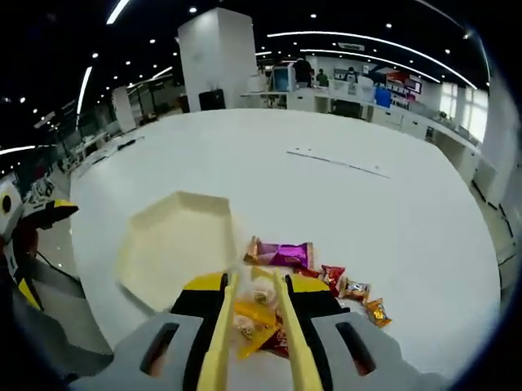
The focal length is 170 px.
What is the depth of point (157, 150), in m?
0.633
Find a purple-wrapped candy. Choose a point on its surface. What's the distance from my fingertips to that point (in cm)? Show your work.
Where the fingertips would meet: pixel (271, 269), depth ≈ 12.8 cm
Purple-wrapped candy: pixel (289, 256), depth ≈ 20.2 cm
Forward = object depth - fingertip depth = 20.2 - 12.8 = 7.4 cm
Right of the fingertips ≈ 2.8 cm
Down from the fingertips ≈ 1.5 cm
Straight-line distance = sqrt(forward^2 + right^2 + down^2) = sqrt(7.4^2 + 2.8^2 + 1.5^2) = 8.1 cm
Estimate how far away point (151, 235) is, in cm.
25.8
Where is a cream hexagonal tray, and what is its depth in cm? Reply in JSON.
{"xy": [180, 239], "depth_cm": 25.0}
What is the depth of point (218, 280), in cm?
8.9
